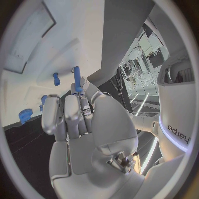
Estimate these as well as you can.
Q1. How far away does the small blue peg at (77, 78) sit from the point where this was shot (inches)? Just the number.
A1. 4.6

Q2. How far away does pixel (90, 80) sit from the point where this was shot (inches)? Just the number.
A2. 11.7

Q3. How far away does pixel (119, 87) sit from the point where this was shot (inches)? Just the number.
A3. 25.4

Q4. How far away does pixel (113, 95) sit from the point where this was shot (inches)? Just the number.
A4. 26.5

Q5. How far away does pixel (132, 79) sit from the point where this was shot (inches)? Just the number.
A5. 118.5

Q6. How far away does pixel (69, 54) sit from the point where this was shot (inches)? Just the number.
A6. 3.3

